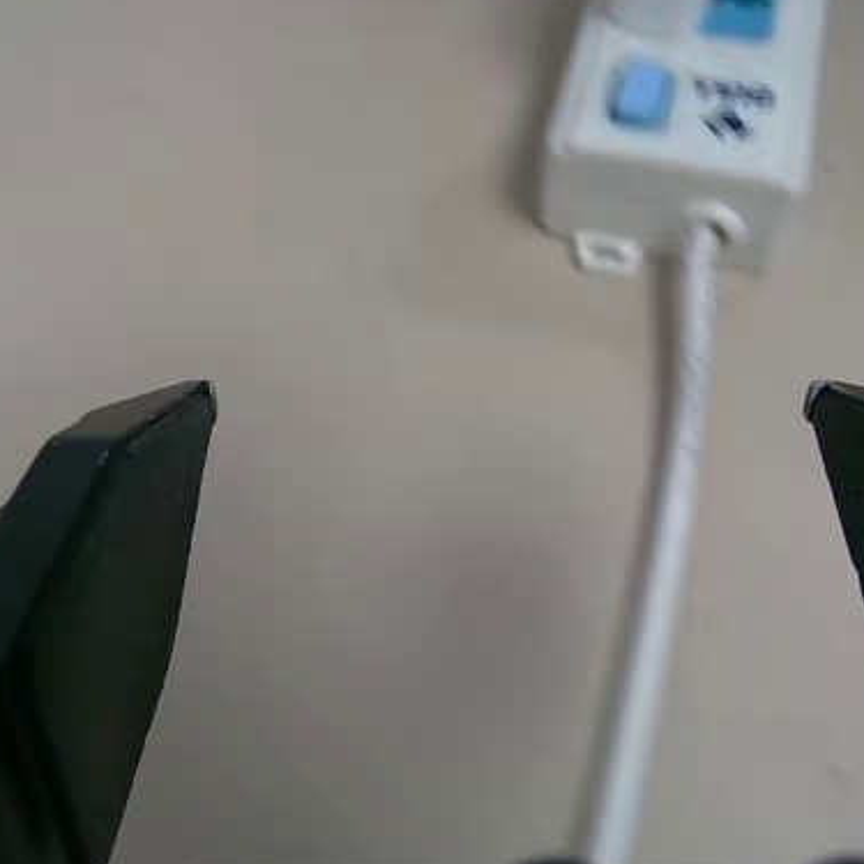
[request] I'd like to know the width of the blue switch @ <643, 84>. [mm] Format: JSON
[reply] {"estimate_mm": 13}
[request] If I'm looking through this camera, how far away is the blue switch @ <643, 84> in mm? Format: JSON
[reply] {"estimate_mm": 205}
